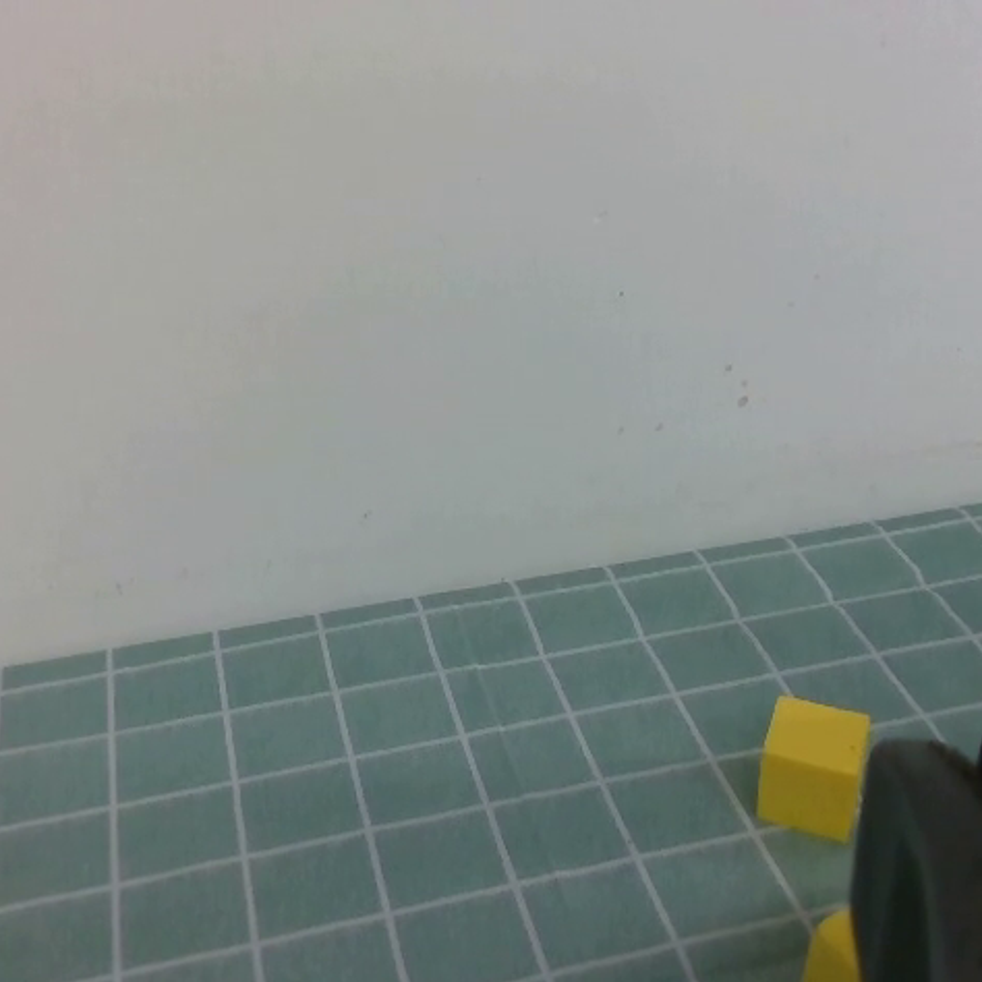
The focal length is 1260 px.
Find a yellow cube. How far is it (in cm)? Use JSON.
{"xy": [815, 751], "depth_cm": 51.8}
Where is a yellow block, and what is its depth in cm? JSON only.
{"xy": [833, 962], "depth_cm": 43.6}
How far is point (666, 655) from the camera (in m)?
0.64
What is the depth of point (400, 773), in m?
0.57
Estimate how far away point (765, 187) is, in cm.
60.9
